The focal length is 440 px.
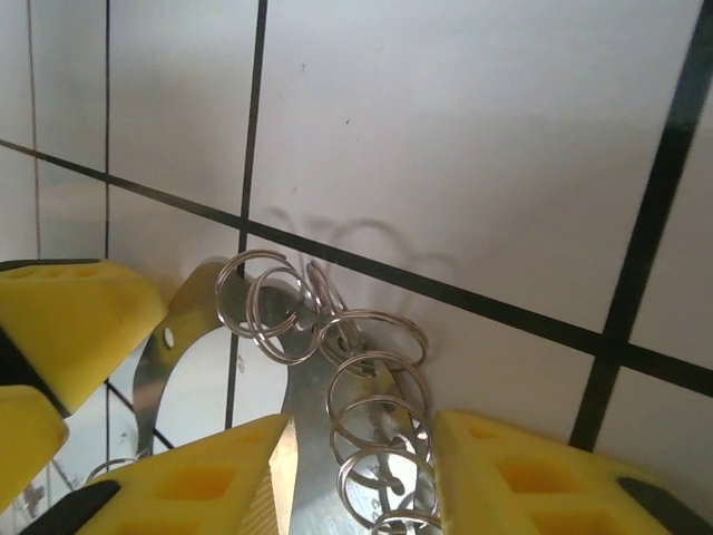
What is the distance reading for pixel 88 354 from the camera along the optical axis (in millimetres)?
156

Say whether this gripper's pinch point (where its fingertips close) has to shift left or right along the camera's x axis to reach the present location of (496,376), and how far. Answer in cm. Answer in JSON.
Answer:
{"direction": "right", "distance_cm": 2.5}

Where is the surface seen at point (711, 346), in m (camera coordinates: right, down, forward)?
(0.052, 0.011, 0.064)

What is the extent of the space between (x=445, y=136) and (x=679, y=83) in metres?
0.038

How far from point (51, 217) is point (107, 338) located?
0.134 m

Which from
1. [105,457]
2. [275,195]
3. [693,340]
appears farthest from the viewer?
[105,457]

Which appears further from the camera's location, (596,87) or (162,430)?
(162,430)

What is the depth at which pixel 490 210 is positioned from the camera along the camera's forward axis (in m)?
0.083

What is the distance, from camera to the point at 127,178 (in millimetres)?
179

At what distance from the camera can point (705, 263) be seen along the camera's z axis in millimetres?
63

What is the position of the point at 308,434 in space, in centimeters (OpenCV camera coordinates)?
(-1.3, 4.5, 12.3)

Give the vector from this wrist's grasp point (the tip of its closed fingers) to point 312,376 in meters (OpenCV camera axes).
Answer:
(-0.014, -0.006, 0.026)

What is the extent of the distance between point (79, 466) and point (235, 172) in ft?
0.761

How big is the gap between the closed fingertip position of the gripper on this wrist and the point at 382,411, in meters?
0.011

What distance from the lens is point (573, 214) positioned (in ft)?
0.242

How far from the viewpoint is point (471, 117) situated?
0.273ft

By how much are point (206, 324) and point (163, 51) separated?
0.314ft

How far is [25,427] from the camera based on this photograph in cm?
8.8

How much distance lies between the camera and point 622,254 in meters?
0.070

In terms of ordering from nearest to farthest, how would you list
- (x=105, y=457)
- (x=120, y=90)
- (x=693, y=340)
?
(x=693, y=340) < (x=120, y=90) < (x=105, y=457)

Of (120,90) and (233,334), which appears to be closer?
(233,334)

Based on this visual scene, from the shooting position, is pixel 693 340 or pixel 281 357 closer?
pixel 693 340

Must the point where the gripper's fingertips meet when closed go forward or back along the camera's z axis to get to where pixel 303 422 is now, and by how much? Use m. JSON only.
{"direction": "forward", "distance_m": 0.030}

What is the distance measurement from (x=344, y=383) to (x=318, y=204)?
46mm

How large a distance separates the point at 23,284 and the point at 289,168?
4.12 inches

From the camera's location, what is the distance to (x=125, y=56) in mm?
169

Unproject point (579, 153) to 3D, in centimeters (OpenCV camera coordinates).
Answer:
(3.7, -2.0, 7.2)
